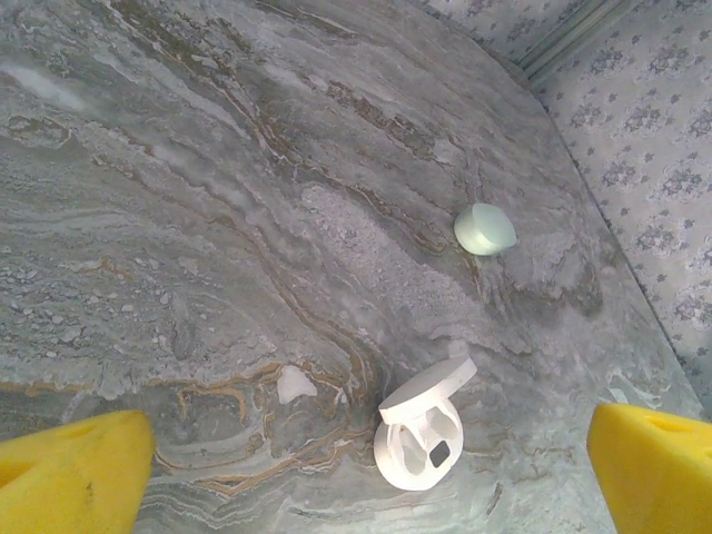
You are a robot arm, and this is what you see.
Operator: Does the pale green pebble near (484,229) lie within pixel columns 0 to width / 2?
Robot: No
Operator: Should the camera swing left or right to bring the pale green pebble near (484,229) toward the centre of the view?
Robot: Right
